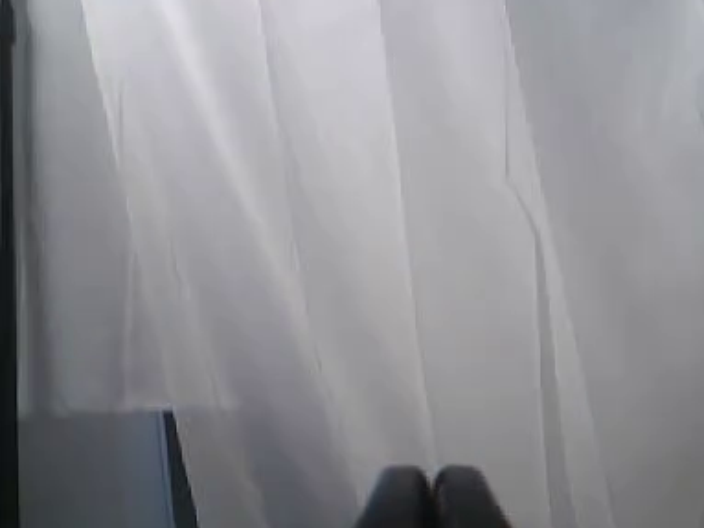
[INFO] depth of pixel column 109, row 162: 989 mm
[INFO] dark stand pole position in the image: column 8, row 348
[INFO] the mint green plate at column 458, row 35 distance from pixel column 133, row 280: not in the image
[INFO] pixel column 243, row 427 camera range: 956 mm
